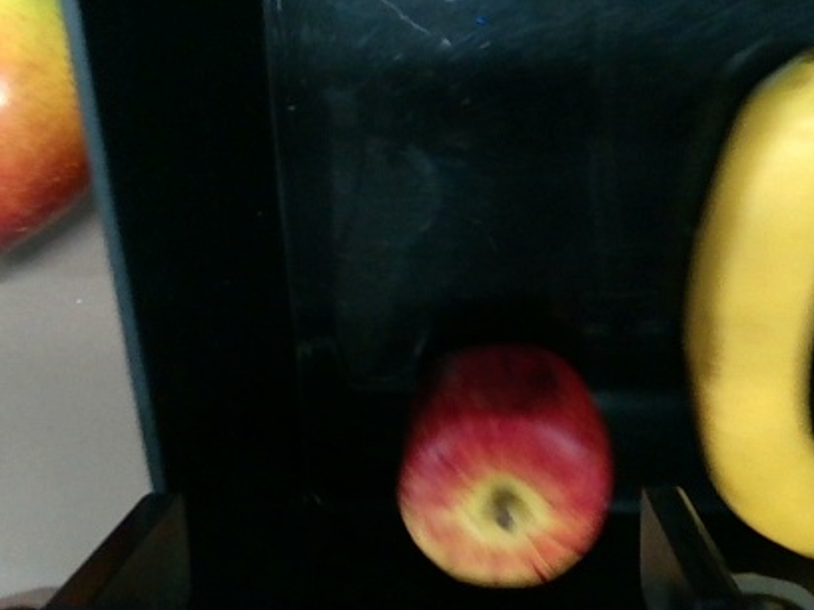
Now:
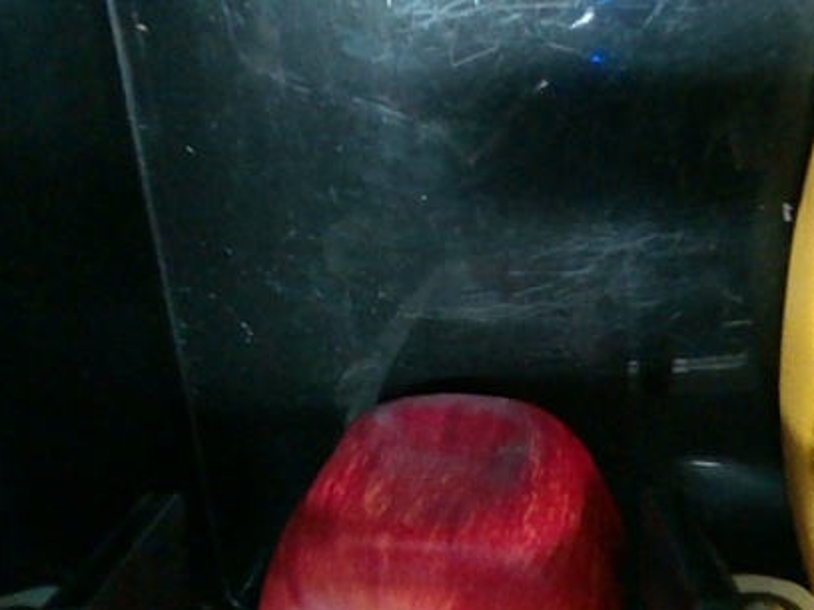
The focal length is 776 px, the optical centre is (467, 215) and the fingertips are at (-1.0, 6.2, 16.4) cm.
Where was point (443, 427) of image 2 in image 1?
[501, 361]
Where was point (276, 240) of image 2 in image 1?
[374, 246]
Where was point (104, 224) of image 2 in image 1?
[268, 238]
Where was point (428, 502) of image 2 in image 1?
[511, 400]
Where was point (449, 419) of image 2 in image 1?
[502, 357]
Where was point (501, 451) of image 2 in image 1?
[539, 372]
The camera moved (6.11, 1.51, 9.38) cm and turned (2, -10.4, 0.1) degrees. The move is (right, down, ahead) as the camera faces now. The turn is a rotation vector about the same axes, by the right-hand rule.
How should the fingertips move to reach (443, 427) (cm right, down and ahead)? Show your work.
Match in image 1: (501, 361)
Lens distortion: small
Without the rotation = (501, 361) rotated by (-2, 10.4, -0.1) degrees = (646, 393)
Disparity in x = 646 - 443 = 203 px
Pixels from centre = 646 - 467 = 179 px
Depth = (focal length × move right - pixels from centre × move ahead) / disparity = (776 × 6.11 - 179 × 9.38) / 203 = (4741.36 - 1679.02) / 203 = 3062.34 / 203 = 15.1 cm
Right of the camera = (x - centre x) × depth / focal length = (443 - 467) × 15.1 / 776 = -0.5 cm
Down from the camera = (y - centre y) × depth / focal length = (427 - 215) × 15.1 / 776 = 4.1 cm
From the fingertips = (right, down, depth) - fingertips = (-0.5, 4.1, 15.1) - (-1.0, 6.2, 16.4) = (0.5, -2.1, -1.3) cm
If I closed now, would that point be between the fingertips? no
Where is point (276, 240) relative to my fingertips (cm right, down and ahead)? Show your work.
Match in image 1: (374, 246)
Lens distortion: small
Without the rotation = (374, 246) rotated by (-2, 10.4, -0.1) degrees = (515, 273)
Disparity in x = 515 - 276 = 239 px
Pixels from centre = 515 - 467 = 48 px
Depth = (focal length × move right - pixels from centre × move ahead) / disparity = (776 × 6.11 - 48 × 9.38) / 239 = (4741.36 - 450.24) / 239 = 4291.12 / 239 = 18.0 cm
Right of the camera = (x - centre x) × depth / focal length = (276 - 467) × 18.0 / 776 = -4.4 cm
Down from the camera = (y - centre y) × depth / focal length = (240 - 215) × 18.0 / 776 = 0.6 cm
From the fingertips = (right, down, depth) - fingertips = (-4.4, 0.6, 18.0) - (-1.0, 6.2, 16.4) = (-3.4, -5.6, 1.6) cm
If I closed now, would that point be between the fingertips? no
